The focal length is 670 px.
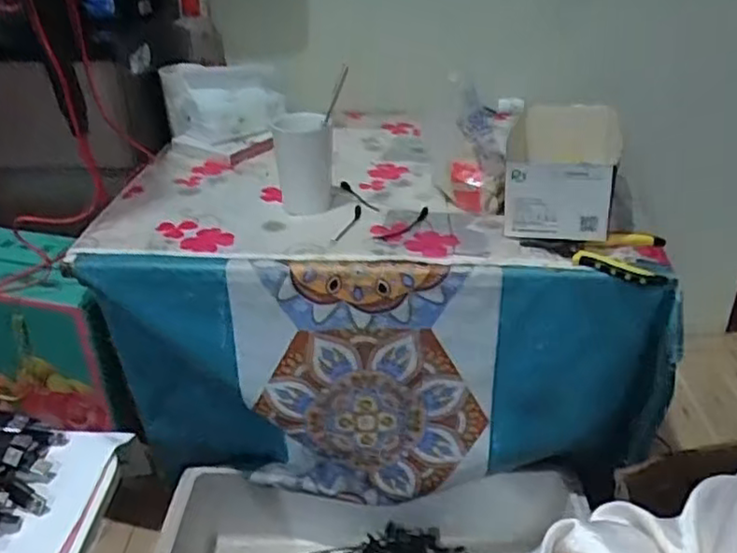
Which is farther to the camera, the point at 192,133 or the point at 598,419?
the point at 192,133

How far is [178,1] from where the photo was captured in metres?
1.10

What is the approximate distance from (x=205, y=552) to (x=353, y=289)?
0.54 m

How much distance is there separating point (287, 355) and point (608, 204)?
16.57 inches

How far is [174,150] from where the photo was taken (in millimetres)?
1074

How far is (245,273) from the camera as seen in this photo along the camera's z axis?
77.8 cm

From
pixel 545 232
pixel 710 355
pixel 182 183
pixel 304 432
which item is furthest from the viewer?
pixel 710 355

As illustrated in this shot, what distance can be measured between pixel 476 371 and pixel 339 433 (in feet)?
0.65

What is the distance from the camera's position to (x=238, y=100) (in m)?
1.07

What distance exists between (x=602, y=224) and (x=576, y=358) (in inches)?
6.62

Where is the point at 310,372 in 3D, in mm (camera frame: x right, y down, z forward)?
(-72, 120, 838)

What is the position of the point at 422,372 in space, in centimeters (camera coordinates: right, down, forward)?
(6.8, 12.0, 83.9)

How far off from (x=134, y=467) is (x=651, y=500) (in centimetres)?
61.3

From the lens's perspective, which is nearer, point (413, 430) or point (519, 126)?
point (413, 430)

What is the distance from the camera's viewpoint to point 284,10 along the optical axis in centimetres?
114.0

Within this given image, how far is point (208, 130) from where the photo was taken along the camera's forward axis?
1048 millimetres

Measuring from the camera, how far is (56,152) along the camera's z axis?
982 mm

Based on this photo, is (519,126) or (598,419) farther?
(519,126)

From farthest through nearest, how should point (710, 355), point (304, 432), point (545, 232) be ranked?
point (710, 355) > point (304, 432) > point (545, 232)

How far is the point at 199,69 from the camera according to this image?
104.5cm

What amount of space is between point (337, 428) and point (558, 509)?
40.1 centimetres

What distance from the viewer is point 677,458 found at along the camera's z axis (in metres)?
0.86

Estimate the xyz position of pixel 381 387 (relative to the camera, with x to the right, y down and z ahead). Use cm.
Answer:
(1.7, 14.0, 85.0)
